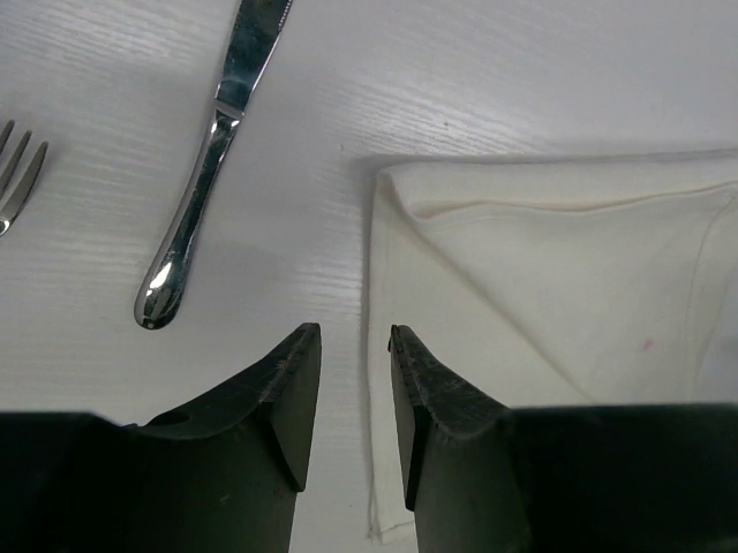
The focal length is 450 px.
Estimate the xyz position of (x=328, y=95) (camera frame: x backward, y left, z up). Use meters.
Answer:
(-0.185, 0.018, 0.077)

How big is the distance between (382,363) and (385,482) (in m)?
0.085

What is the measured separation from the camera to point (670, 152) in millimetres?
250

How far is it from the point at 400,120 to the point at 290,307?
0.324ft

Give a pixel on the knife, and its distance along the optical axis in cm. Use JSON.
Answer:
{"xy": [213, 149], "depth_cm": 17.8}

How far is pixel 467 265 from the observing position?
235 millimetres

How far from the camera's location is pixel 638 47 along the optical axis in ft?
0.722

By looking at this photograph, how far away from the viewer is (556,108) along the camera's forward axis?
0.218 metres

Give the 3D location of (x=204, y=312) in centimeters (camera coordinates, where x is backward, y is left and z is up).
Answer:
(-20.2, 7.5, -1.3)

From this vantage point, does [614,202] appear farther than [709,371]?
No

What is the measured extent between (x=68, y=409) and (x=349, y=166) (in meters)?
0.165

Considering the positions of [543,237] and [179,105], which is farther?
[543,237]

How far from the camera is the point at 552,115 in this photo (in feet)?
0.719

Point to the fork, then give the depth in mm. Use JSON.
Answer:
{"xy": [10, 207], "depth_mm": 165}

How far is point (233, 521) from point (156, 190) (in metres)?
0.150

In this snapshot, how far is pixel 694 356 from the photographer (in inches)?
12.73

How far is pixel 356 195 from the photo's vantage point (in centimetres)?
20.4

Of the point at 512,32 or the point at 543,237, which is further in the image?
the point at 543,237

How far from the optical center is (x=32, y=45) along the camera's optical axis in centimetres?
15.1
